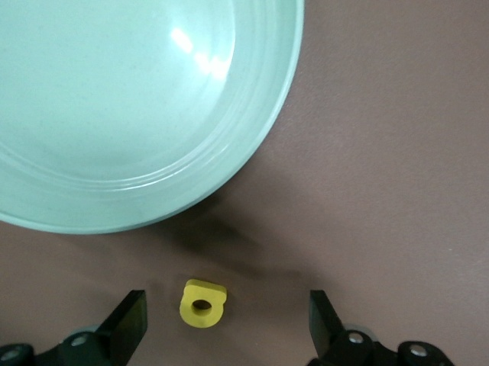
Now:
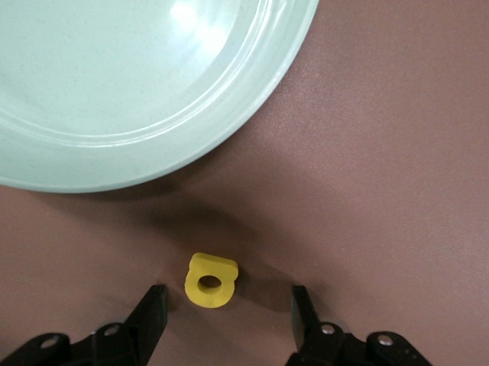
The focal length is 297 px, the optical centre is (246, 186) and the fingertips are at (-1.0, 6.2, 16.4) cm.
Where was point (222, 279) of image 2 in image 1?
[212, 302]
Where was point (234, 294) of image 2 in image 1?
[223, 316]
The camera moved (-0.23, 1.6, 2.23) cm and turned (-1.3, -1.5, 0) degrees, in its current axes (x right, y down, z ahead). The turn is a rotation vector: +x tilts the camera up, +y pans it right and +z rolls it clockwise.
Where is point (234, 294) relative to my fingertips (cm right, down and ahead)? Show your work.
Same point in image 1: (223, 316)
Lens distortion: small
Corrected for the turn = (223, 316) rotated by (1.3, 1.5, 0) degrees = (231, 308)
Disparity in y = 308 - 294 = 14 px
Pixels from centre = 308 - 186 = 122 px
Depth = (focal length × move down - pixels from centre × move ahead) / disparity = (297 × 1.6 - 122 × 2.23) / 14 = (475.2 - 272.06) / 14 = 203.14 / 14 = 14.5 cm
Right of the camera = (x - centre x) × depth / focal length = (234 - 246) × 14.5 / 297 = -0.6 cm
Down from the camera = (y - centre y) × depth / focal length = (294 - 186) × 14.5 / 297 = 5.3 cm
From the fingertips = (right, down, depth) - fingertips = (-0.6, 5.3, 14.5) - (-1.0, 6.2, 16.4) = (0.4, -0.9, -1.9) cm
Is that point where the fingertips would close? maybe
